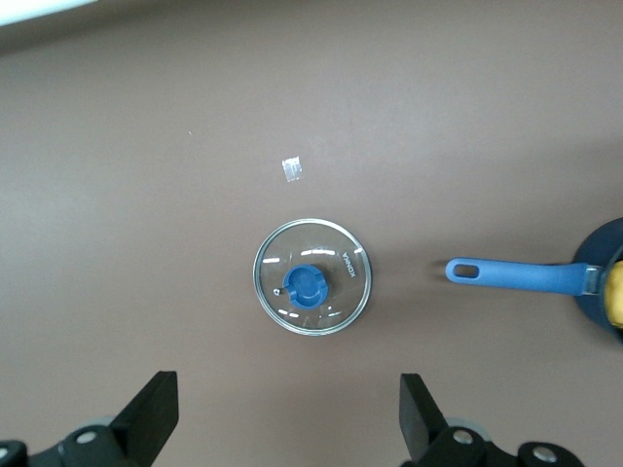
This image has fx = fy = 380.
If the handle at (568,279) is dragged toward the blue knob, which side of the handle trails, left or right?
right
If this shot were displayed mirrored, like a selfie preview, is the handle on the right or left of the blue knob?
left
